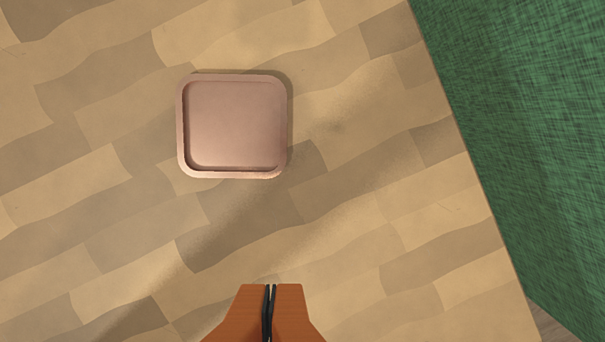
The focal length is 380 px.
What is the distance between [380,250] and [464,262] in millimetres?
90

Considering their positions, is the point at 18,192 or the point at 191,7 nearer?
the point at 191,7

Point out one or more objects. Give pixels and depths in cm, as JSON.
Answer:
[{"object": "tray", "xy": [231, 125], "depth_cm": 36.7}]

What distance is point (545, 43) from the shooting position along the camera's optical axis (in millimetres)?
664

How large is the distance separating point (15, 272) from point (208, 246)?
20.2 cm

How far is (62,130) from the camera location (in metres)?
0.368

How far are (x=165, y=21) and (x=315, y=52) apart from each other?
5.65 inches

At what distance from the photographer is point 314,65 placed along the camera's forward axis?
362mm

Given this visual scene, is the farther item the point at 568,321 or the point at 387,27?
the point at 568,321

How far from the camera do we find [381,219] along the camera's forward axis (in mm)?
388

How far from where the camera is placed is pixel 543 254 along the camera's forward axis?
1.036 m

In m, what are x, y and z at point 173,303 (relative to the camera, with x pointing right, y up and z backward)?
(-0.137, -0.140, -0.399)

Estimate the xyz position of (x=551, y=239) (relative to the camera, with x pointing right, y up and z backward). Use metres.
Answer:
(0.631, -0.174, -0.953)

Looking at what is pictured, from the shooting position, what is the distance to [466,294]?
0.403 meters

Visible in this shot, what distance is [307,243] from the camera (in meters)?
0.391

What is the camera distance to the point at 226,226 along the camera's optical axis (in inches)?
15.21

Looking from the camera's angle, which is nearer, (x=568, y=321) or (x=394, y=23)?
(x=394, y=23)

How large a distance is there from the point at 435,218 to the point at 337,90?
16.6 centimetres
